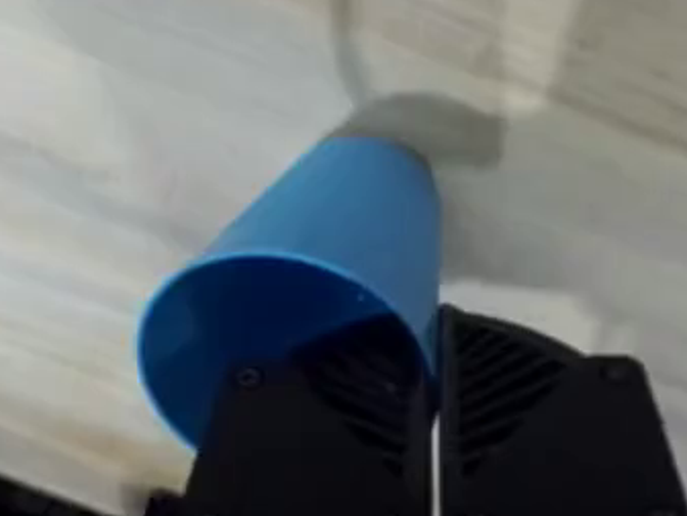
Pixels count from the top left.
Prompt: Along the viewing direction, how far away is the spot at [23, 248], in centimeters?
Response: Approximately 33.9 centimeters.

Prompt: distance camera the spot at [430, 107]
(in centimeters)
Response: The spot at [430, 107] sits about 25.3 centimeters away.

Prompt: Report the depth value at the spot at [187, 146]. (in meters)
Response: Looks like 0.289 meters.

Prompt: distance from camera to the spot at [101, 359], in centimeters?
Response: Looks like 36.3 centimeters.

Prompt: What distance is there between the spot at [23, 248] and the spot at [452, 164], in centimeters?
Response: Looks like 19.4 centimeters.

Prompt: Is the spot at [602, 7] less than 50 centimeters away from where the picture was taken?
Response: yes

